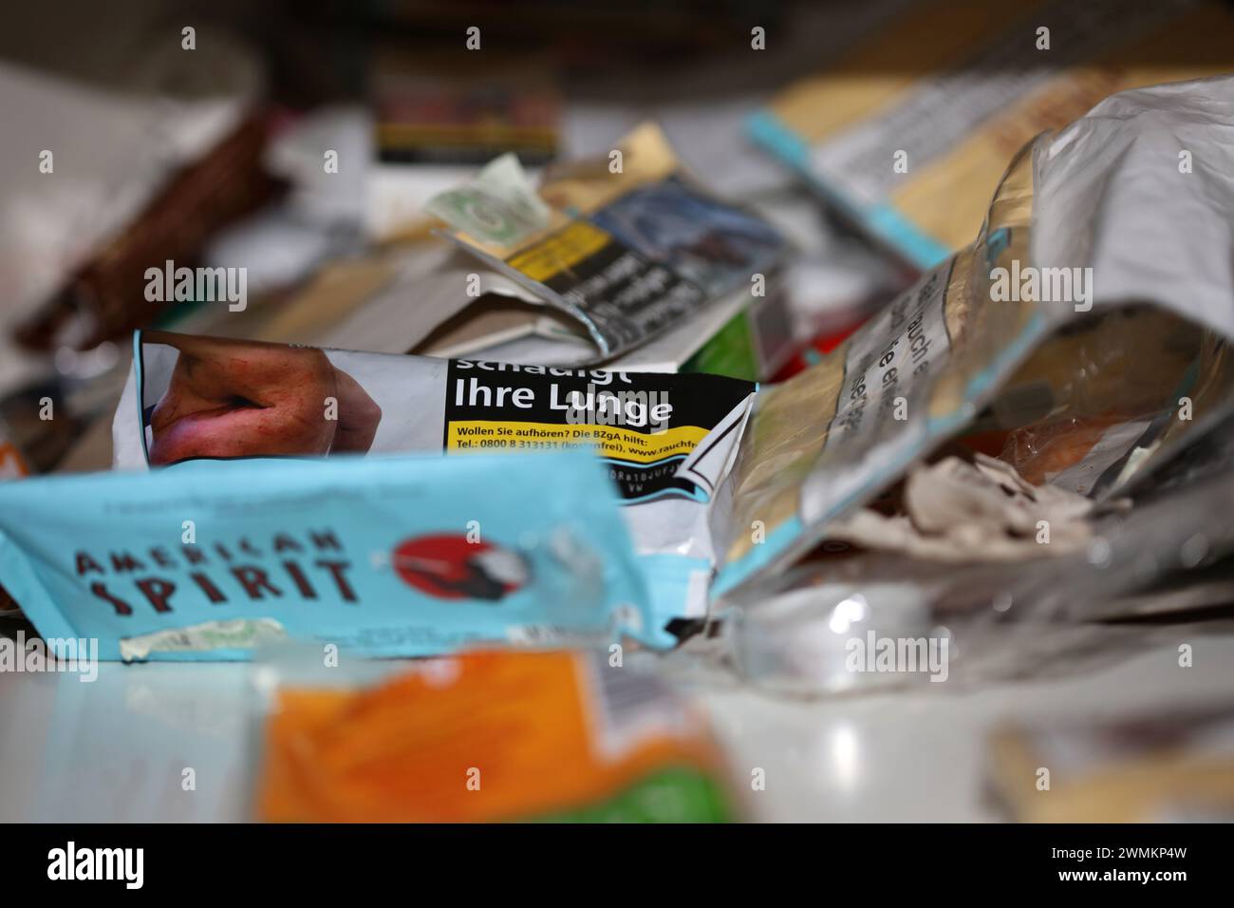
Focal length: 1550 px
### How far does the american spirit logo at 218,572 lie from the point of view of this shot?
32 cm

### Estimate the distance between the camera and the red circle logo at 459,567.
32 cm

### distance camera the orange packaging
31 cm

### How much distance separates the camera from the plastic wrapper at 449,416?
34 cm

